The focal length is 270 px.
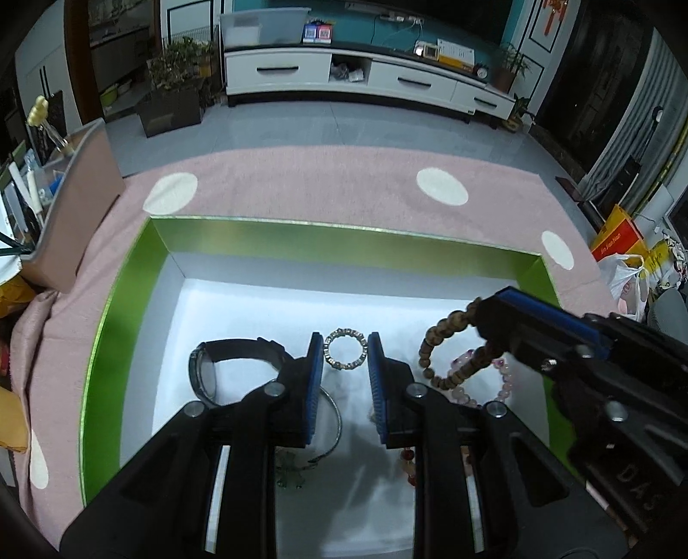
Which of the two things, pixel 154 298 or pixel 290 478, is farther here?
pixel 154 298

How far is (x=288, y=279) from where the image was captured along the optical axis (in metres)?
0.185

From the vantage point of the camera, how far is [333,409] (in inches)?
6.07

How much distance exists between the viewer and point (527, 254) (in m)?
0.157

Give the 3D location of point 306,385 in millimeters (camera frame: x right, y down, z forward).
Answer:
(-13, 39, 86)

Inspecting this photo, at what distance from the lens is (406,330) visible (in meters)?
0.191

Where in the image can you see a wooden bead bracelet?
(452, 351)

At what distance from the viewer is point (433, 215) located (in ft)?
0.895

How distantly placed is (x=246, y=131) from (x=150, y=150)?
1.778 feet

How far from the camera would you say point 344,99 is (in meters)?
1.421

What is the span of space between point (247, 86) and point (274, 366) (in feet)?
5.302

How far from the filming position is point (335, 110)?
1.361m

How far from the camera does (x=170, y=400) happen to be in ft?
0.449

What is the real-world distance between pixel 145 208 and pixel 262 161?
14.7 centimetres

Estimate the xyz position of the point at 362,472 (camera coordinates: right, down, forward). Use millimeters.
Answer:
(12, 127, 132)

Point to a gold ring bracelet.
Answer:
[345,354]

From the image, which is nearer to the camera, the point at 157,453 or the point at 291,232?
the point at 157,453

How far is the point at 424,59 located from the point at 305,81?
2.598ft

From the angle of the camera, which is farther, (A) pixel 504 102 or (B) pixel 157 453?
(A) pixel 504 102

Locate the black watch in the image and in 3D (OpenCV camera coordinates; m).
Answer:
(232, 366), at (-0.075, 0.064, 0.160)
